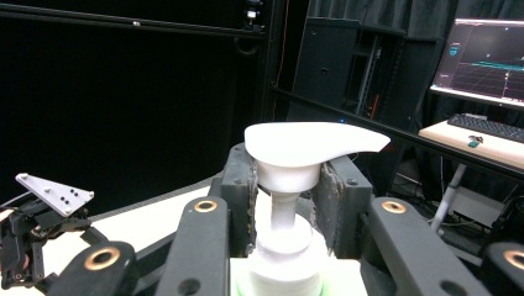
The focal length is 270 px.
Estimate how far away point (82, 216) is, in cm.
42.6
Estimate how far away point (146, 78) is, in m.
1.234
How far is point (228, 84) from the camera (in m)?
1.564
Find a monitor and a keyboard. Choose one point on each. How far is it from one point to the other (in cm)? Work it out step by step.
Monitor: at (478, 75), depth ≈ 125.4 cm
Keyboard: at (503, 131), depth ≈ 118.0 cm
Offset in the image plane ≈ 27.1 cm
Depth offset = 125.4 - 118.0 = 7.4 cm
Straight-line distance = sqrt(offset in the image plane^2 + depth offset^2) = sqrt(27.1^2 + 7.4^2) = 28.1 cm
